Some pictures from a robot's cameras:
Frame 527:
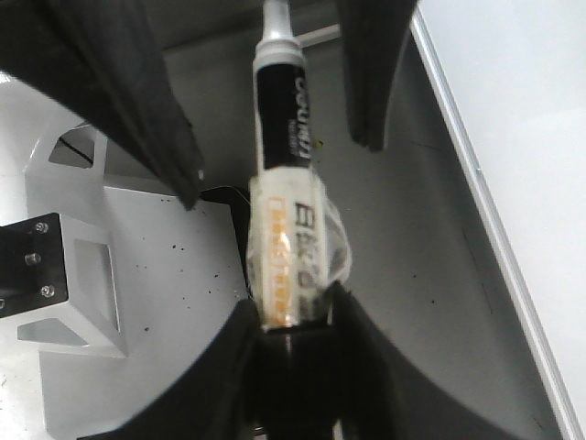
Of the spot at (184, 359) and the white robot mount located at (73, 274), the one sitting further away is the spot at (184, 359).
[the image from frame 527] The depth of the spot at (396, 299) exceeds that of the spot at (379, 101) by 914 millimetres.
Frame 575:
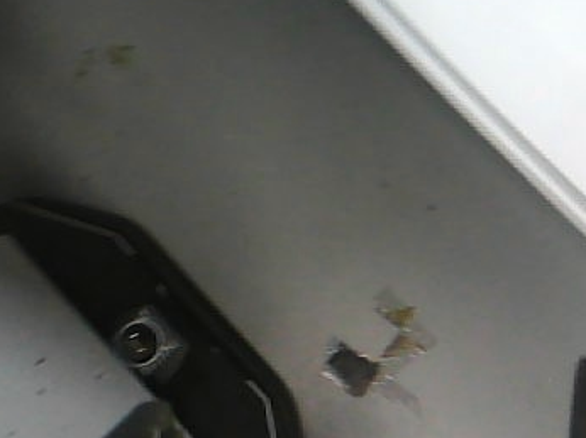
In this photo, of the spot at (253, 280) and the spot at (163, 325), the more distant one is the spot at (253, 280).
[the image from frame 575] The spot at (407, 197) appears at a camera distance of 1061 millimetres.
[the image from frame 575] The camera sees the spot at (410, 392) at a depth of 1025 millimetres.
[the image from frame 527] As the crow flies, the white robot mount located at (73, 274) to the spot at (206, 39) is 1024 millimetres.
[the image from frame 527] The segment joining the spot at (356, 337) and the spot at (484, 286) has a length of 1026 millimetres.
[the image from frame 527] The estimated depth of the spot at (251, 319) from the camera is 99 millimetres.
